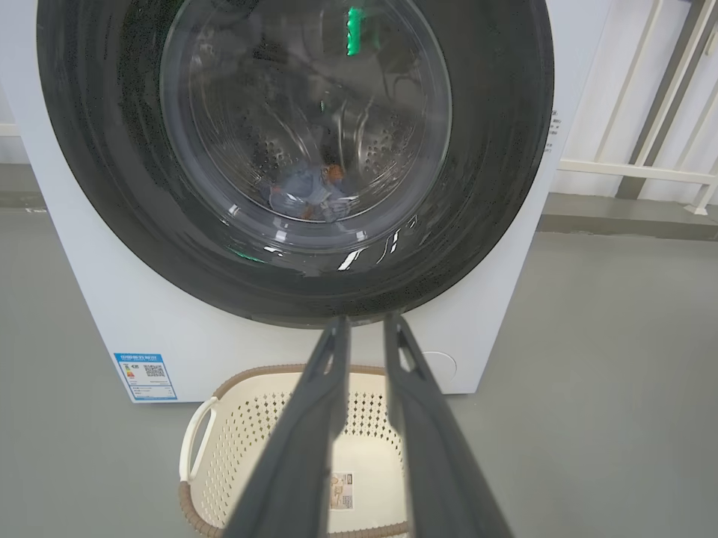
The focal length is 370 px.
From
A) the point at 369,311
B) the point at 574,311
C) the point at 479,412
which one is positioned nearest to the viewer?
the point at 369,311

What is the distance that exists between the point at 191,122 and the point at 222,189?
0.078 meters

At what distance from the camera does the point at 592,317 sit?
0.852 m

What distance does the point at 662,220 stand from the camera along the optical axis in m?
1.228

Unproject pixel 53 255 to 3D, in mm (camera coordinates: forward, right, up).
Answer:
(963, -797, 36)

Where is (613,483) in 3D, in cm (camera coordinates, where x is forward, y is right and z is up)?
(52.0, 37.9, -32.1)

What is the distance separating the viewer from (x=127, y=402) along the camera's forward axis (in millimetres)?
621

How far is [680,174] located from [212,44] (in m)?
1.562

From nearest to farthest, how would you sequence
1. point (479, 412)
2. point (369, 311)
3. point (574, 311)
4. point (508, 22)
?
point (508, 22), point (369, 311), point (479, 412), point (574, 311)

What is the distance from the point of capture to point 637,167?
1245 mm

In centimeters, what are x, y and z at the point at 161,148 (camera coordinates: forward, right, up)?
(37.1, -20.0, 12.2)

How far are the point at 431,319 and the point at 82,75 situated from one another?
1.548 ft

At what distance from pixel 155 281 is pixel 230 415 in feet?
0.674

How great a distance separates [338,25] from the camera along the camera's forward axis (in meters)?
0.339

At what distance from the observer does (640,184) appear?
51.86 inches

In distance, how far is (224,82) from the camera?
0.372 m

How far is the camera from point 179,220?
1.303 feet

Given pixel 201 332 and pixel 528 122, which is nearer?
pixel 528 122

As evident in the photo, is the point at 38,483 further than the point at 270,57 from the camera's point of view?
Yes

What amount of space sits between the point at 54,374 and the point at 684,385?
118.6 cm

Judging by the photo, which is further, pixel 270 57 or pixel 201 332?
pixel 201 332

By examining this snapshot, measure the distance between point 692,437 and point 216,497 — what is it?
0.757 m

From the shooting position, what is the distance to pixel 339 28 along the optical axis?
0.341m
